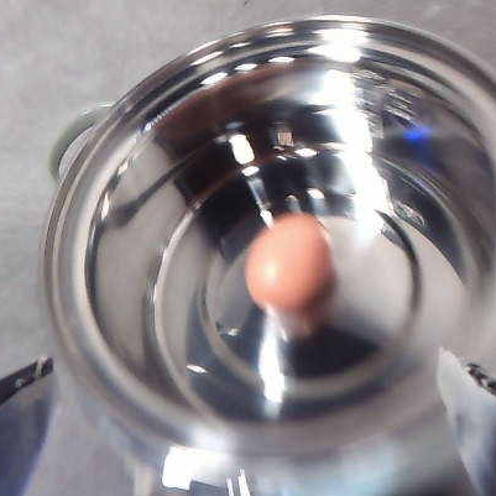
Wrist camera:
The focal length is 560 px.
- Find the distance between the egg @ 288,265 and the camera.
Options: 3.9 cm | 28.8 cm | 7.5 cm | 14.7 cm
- 28.8 cm
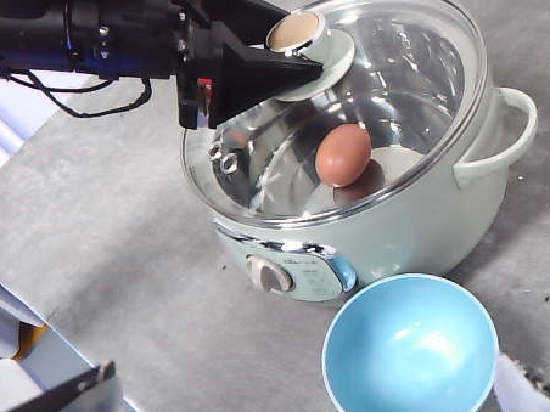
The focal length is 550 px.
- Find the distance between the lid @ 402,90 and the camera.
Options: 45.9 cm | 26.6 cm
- 45.9 cm
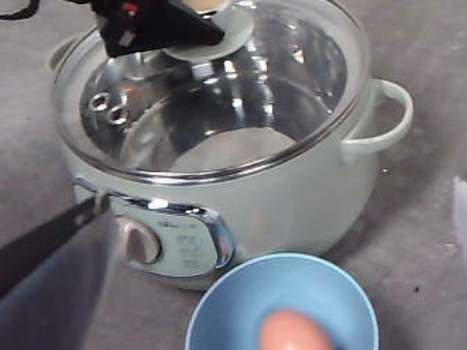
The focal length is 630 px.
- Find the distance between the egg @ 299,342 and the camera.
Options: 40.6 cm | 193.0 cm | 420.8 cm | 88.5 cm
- 40.6 cm
